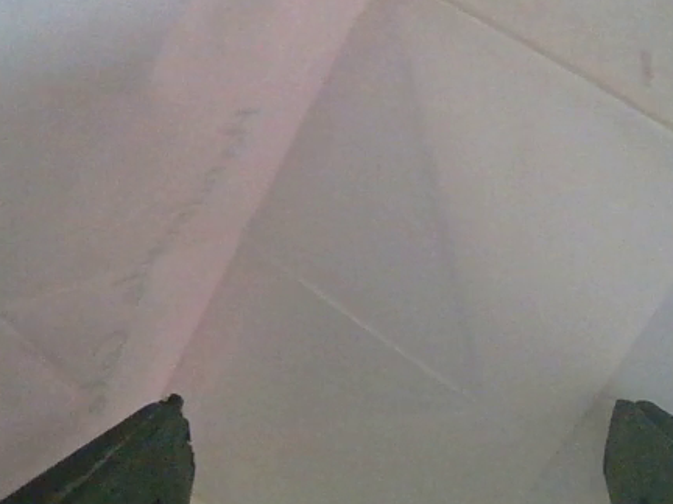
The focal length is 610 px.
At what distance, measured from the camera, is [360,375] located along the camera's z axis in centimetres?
13.7

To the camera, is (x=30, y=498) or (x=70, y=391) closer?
(x=30, y=498)

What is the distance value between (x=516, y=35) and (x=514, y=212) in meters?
0.034

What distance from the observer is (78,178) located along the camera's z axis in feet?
0.516

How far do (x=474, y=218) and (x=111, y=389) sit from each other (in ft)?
0.342

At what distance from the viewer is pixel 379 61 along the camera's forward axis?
0.125 m

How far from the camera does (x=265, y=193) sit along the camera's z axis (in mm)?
140

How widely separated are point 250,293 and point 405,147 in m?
0.050

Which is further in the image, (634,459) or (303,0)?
(303,0)

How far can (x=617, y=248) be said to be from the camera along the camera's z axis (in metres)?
0.113

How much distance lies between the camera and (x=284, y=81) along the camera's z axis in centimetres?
13.4

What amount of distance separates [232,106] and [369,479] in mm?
90

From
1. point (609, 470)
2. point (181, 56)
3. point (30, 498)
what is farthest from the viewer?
point (181, 56)

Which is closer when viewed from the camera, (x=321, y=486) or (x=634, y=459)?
(x=634, y=459)

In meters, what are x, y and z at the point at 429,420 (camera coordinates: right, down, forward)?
(0.020, 0.036, 0.132)

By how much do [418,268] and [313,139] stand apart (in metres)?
0.036

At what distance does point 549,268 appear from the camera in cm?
11.8

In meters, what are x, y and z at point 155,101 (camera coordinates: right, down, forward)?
(-0.044, -0.036, 0.148)

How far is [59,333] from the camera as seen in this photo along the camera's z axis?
16.6 centimetres

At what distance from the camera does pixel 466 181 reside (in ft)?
0.399

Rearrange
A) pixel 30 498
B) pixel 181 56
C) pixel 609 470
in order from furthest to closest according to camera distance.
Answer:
pixel 181 56 → pixel 609 470 → pixel 30 498

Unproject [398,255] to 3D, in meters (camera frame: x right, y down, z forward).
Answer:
(0.013, 0.001, 0.130)
